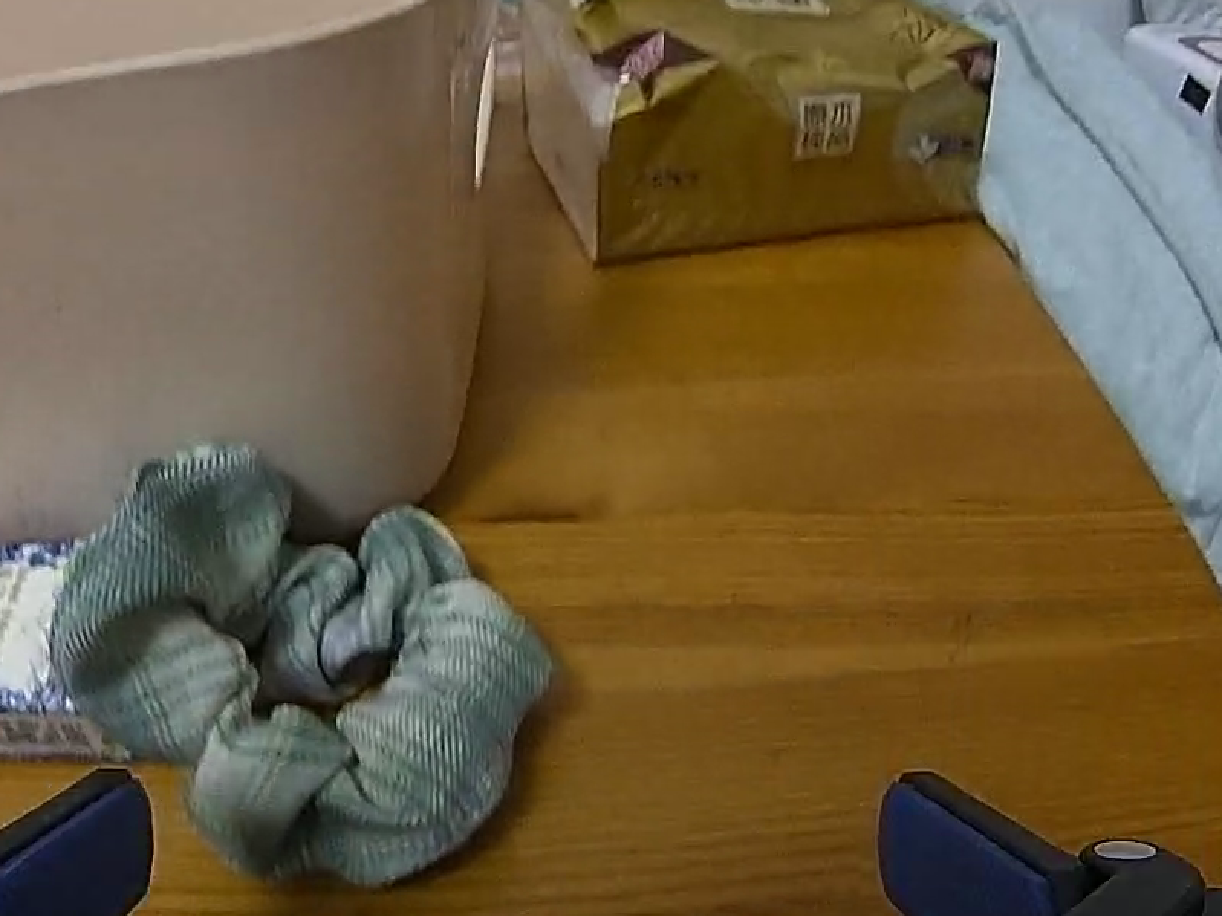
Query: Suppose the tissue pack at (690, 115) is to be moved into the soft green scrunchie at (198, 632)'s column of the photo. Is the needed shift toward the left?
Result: yes
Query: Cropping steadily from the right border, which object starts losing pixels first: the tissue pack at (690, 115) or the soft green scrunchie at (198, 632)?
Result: the tissue pack
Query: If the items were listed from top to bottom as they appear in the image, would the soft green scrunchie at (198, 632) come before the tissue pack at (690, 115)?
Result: no
